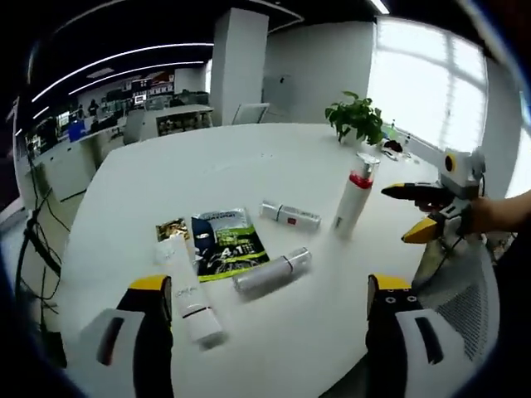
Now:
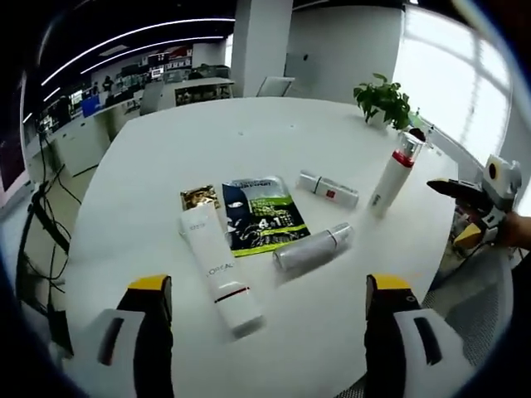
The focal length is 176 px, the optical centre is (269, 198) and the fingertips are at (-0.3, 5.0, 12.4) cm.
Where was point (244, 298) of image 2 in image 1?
[206, 315]
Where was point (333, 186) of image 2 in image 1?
[293, 213]
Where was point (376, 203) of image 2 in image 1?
[338, 225]
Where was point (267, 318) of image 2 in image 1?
[229, 334]
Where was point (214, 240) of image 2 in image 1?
[183, 267]
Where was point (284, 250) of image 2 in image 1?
[242, 276]
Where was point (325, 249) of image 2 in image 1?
[281, 274]
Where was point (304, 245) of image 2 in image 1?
[261, 271]
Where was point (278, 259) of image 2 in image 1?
[237, 283]
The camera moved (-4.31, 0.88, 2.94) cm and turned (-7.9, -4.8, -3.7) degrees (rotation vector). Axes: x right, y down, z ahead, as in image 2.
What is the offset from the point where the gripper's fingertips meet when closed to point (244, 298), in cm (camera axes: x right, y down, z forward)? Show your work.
Same point in image 1: (206, 315)
Lens distortion: too large to triangulate
Depth by eye ~ 15.8 cm
Right of the camera ~ -2.6 cm
Down from the camera ~ 10.2 cm
From the fingertips = (right, down, depth) - fingertips = (-2.6, 10.2, 15.8) - (-0.3, 5.0, 12.4) = (-2.3, 5.2, 3.4) cm
Between the fingers? no
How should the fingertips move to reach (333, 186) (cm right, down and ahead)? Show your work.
Same point in image 1: (293, 213)
Lens distortion: too large to triangulate
Depth by eye ~ 30.8 cm
Right of the camera ~ 11.8 cm
Down from the camera ~ -2.3 cm
From the fingertips = (right, down, depth) - fingertips = (11.8, -2.3, 30.8) - (-0.3, 5.0, 12.4) = (12.1, -7.3, 18.4) cm
Between the fingers? no
